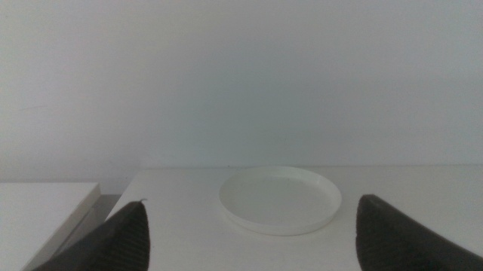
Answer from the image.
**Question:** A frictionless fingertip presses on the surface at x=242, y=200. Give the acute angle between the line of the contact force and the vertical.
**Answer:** 0 degrees

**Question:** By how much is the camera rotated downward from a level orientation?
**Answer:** 20 degrees

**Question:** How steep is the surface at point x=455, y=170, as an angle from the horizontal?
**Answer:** 0 degrees

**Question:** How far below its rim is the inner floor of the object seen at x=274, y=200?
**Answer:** 0.6 inches

